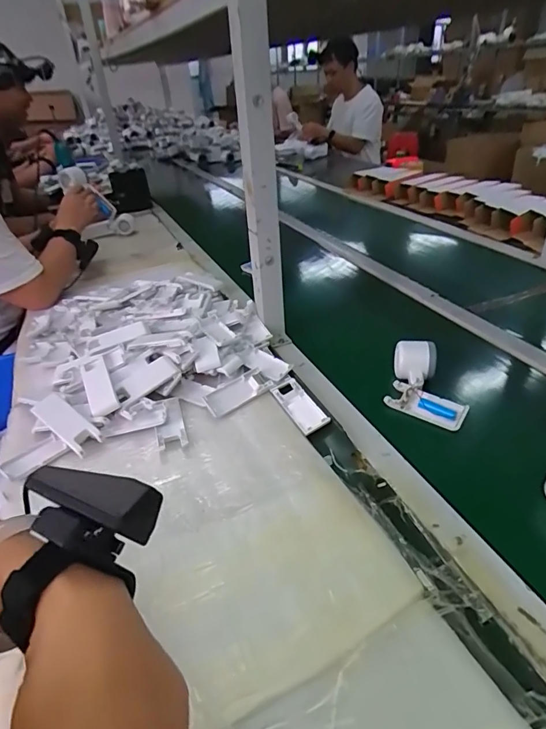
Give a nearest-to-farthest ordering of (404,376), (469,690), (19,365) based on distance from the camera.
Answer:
(469,690) < (404,376) < (19,365)

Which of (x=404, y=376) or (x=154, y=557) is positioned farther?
(x=404, y=376)

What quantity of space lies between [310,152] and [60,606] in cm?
260.5

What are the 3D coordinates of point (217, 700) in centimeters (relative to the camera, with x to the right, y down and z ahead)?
(-4.1, 25.3, 33.5)

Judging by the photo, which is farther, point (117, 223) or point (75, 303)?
point (117, 223)

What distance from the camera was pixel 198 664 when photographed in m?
0.351

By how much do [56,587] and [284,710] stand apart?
8.73 inches

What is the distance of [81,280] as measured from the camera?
1.097m

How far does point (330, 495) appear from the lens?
0.486m

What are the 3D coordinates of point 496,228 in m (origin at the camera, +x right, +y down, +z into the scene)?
(0.610, -0.371, 1.215)

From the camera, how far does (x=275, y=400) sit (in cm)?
63.5

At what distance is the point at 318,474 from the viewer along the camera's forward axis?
51.1 centimetres

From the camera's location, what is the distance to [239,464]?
536 millimetres

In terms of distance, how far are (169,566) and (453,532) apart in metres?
0.284

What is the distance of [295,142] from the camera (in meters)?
2.578

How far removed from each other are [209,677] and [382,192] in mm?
1648

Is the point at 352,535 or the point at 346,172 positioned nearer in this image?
the point at 352,535

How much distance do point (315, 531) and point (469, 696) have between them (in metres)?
0.176

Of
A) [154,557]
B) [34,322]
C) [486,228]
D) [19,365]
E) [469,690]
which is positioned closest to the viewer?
[469,690]

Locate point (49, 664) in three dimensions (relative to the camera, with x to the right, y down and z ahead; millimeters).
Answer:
(-97, 130, 194)

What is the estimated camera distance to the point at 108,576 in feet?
0.767

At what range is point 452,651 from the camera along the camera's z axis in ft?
1.171

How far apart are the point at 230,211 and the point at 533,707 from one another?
7.764 feet
